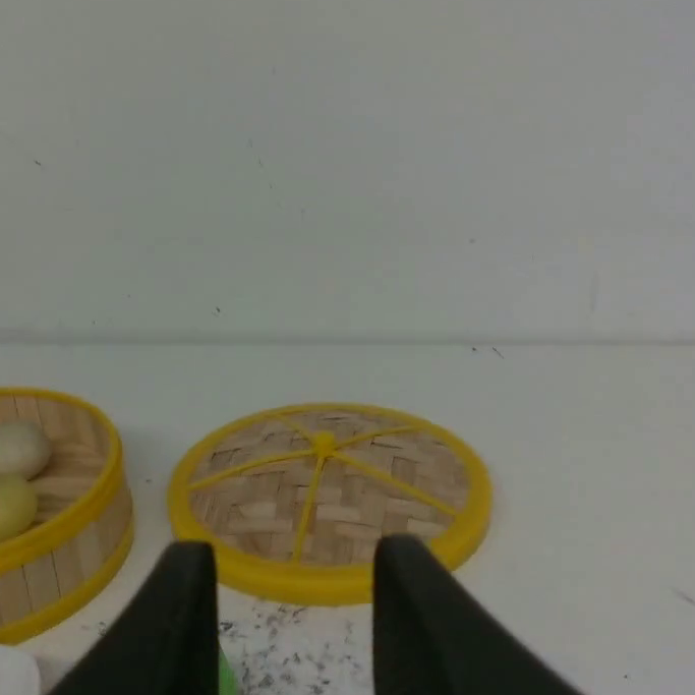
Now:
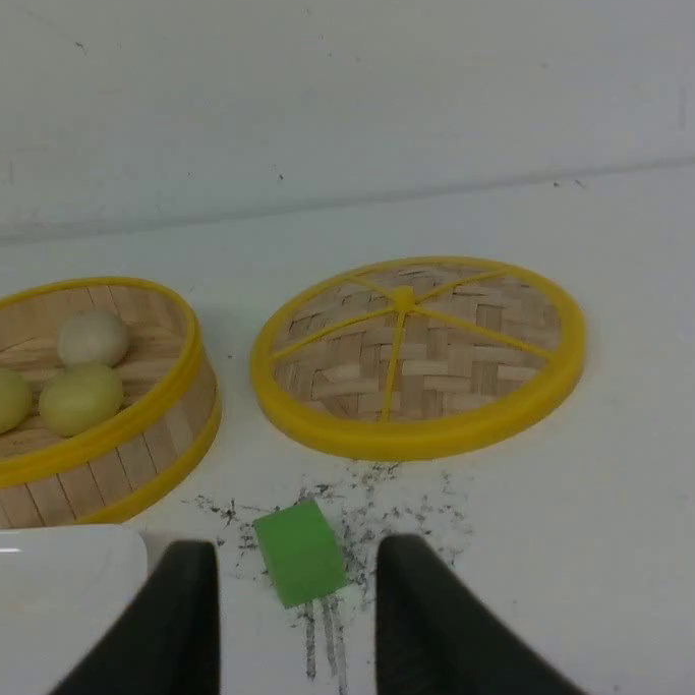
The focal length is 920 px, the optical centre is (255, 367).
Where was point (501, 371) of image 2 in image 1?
[410, 525]
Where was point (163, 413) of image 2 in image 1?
[75, 534]
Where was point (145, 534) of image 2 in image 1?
[39, 659]
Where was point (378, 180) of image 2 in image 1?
[309, 324]
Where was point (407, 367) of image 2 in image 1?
[321, 511]
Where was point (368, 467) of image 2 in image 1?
[274, 608]
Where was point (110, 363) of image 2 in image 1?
[27, 476]
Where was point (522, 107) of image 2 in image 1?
[449, 274]
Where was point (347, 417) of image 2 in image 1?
[258, 556]
